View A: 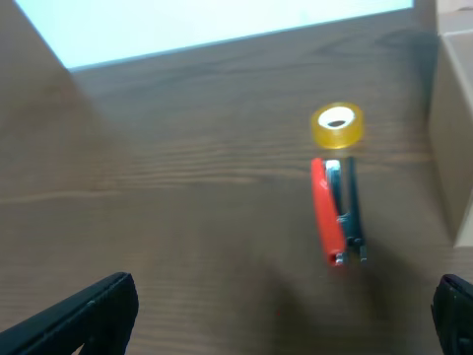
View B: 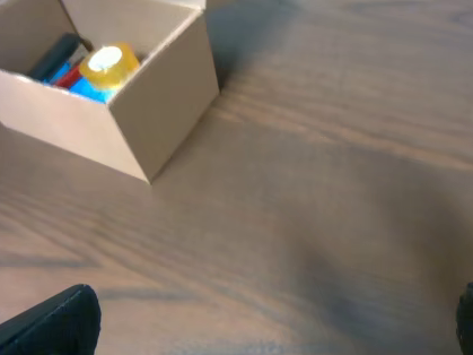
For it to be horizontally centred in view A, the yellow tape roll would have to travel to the left.
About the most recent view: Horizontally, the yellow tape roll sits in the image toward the left.
